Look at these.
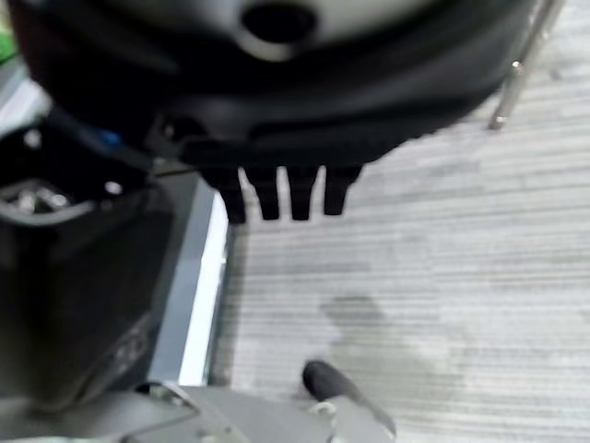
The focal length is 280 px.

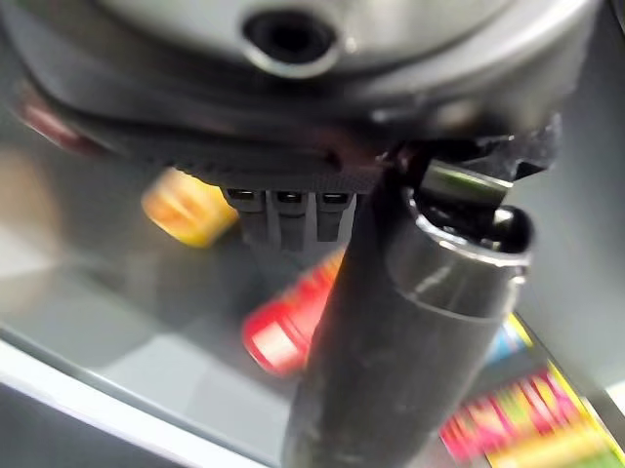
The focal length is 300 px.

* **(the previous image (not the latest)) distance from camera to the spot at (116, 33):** 4.6 cm.
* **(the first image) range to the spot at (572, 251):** 55.0 cm.
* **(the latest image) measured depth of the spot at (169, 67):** 4.0 cm.
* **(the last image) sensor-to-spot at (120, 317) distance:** 18.8 cm.
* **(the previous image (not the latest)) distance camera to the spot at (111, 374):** 11.0 cm.
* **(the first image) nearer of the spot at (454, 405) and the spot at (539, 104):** The spot at (454, 405).
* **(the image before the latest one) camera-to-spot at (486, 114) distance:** 71.8 cm.
